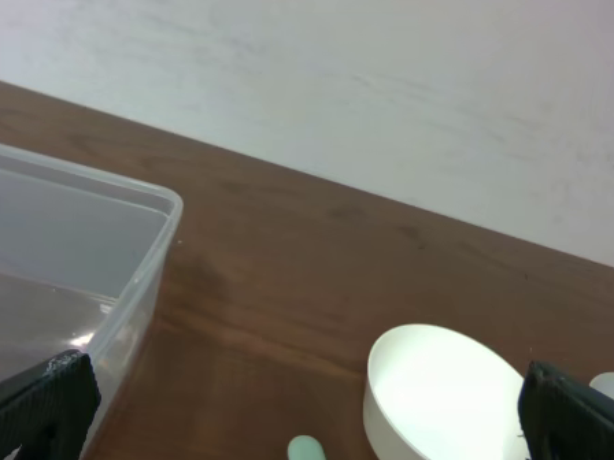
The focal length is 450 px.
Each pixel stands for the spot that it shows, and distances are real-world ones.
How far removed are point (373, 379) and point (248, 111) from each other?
0.41 m

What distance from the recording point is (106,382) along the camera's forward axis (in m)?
0.24

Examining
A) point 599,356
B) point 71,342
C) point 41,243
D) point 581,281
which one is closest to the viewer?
point 71,342

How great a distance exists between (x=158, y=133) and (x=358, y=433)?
467mm

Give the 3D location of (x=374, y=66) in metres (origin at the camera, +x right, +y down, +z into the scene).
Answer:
(0.083, -0.201, 0.547)

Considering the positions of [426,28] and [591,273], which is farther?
[591,273]

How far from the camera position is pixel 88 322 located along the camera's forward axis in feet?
0.98

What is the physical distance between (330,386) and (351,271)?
149mm

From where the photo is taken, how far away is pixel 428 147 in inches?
22.99

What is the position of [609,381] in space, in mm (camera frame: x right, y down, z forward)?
(205, 103, 301)

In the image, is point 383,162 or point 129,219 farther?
point 383,162

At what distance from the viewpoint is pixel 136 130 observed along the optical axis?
1.917ft

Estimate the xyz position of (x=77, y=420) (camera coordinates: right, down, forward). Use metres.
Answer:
(-0.047, 0.039, 0.089)

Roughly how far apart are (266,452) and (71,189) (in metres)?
0.20

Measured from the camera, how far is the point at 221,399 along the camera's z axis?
27.8 cm

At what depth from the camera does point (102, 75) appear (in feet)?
1.98

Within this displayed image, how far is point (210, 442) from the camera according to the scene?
252mm

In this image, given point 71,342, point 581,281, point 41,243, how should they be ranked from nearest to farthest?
point 71,342 → point 41,243 → point 581,281

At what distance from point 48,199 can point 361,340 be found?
0.25 meters

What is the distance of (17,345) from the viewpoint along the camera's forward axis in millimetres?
270

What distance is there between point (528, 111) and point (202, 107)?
419 millimetres

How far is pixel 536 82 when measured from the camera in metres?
0.53

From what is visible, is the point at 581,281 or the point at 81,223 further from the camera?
the point at 581,281
